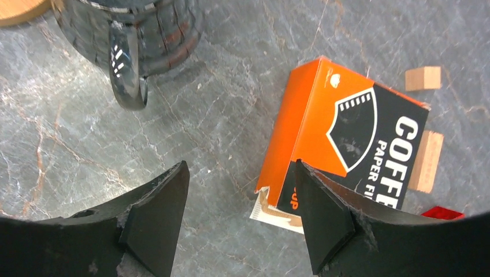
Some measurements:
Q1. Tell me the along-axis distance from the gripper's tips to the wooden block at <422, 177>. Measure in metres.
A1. 0.072 m

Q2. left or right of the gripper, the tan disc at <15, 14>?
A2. left

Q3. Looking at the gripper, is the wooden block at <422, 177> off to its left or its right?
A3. right

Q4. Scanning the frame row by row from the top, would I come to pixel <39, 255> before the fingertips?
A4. no

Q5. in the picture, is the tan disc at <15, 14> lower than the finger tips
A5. no

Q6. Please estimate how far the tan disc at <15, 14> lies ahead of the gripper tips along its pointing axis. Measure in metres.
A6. 0.103 m

